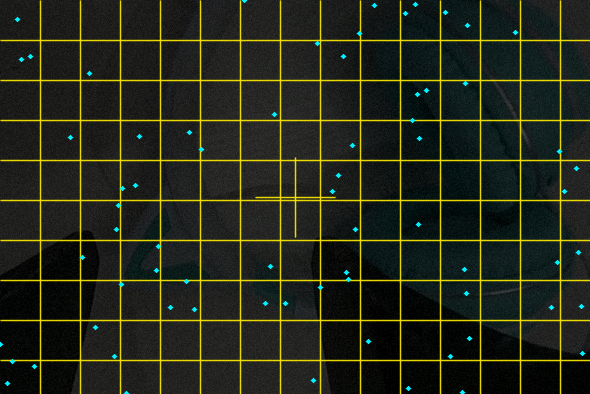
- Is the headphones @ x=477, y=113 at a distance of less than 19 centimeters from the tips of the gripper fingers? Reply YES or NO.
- YES
